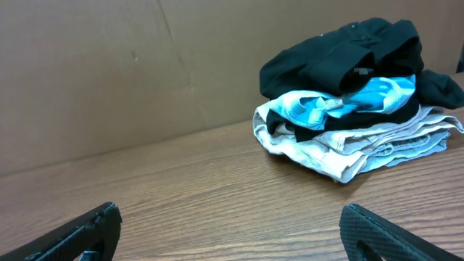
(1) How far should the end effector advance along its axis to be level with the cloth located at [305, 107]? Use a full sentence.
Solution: Along the gripper's pointing direction, the cloth located at [305, 107] lies ahead of the fingertips by 24.0 cm.
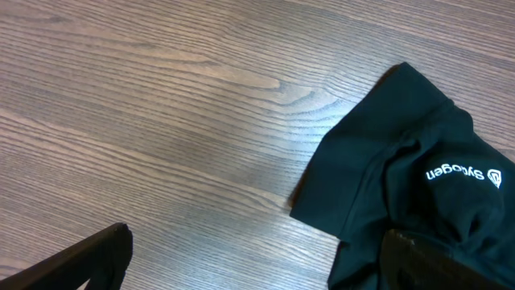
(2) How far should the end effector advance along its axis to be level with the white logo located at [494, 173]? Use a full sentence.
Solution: Along the gripper's pointing direction, the white logo located at [494, 173] lies ahead of the fingertips by 13.2 cm.
